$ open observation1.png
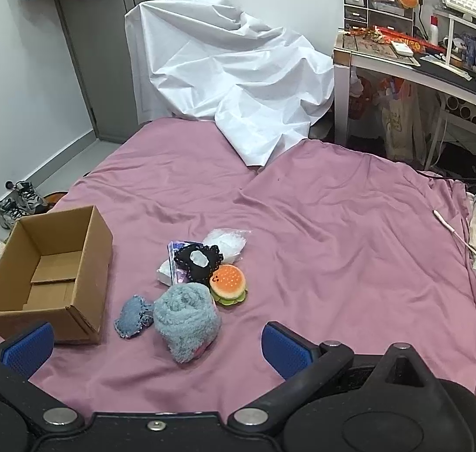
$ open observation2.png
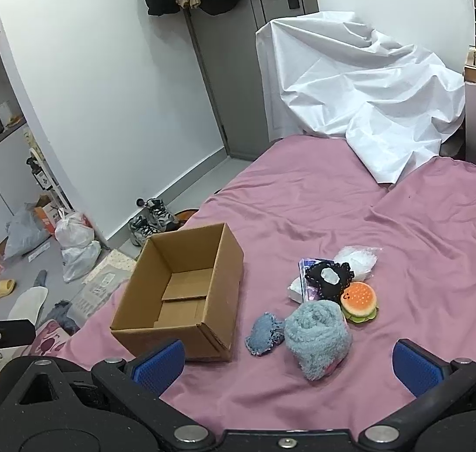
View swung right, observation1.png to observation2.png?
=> No
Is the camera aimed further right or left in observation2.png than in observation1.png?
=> Left
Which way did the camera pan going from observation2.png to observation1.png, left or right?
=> Right
